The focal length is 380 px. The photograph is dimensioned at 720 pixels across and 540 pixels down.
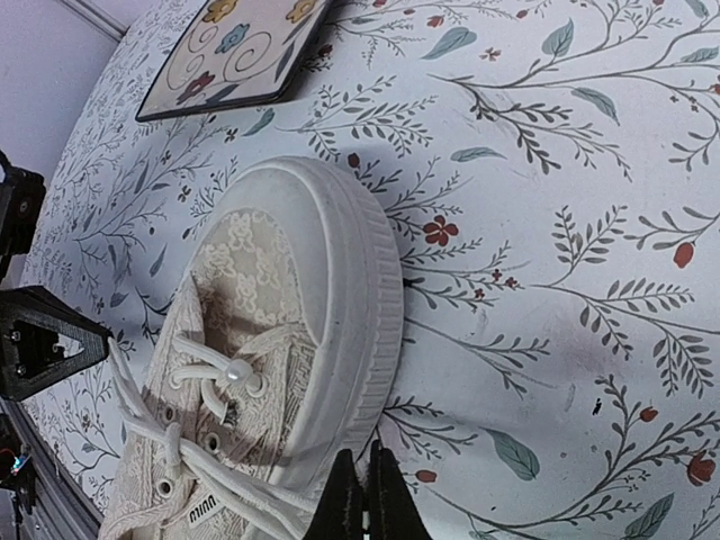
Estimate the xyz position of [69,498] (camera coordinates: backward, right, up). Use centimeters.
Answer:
(-25.0, -28.5, -22.5)

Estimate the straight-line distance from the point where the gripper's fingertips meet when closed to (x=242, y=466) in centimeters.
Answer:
4.9

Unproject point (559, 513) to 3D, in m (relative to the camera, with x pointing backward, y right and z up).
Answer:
(-0.106, 0.071, -0.088)

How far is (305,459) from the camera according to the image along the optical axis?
0.393ft

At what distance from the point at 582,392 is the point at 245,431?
0.118 metres

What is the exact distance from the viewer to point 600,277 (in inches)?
4.88

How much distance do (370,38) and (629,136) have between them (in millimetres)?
164

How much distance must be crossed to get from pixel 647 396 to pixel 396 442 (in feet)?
0.321

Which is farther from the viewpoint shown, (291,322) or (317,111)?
(317,111)

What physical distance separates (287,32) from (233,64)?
0.052m

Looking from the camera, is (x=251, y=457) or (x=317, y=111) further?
(x=317, y=111)

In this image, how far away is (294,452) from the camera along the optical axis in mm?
117

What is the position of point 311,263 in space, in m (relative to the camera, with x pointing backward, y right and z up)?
(-0.124, -0.016, 0.001)

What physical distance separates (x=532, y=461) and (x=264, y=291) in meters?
0.120

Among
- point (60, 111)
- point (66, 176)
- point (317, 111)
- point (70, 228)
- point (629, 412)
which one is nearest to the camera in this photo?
point (629, 412)

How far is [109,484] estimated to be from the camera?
218 millimetres

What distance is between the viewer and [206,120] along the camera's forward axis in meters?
0.273

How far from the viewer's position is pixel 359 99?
0.663ft

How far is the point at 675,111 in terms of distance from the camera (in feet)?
0.394

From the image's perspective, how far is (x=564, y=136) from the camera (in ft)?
0.470

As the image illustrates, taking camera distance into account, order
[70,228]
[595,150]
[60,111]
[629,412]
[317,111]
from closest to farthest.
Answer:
[629,412] → [595,150] → [317,111] → [70,228] → [60,111]

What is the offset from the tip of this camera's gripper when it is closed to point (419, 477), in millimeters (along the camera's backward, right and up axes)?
(-40, 21, -29)

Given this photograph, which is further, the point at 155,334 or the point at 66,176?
the point at 66,176

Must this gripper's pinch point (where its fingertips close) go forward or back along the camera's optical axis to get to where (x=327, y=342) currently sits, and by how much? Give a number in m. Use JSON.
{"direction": "forward", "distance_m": 0.027}

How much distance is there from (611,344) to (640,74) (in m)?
0.126

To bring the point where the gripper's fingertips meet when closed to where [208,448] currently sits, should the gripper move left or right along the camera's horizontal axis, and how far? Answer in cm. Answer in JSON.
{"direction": "left", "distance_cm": 5.7}

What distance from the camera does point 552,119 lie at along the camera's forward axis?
0.484 feet
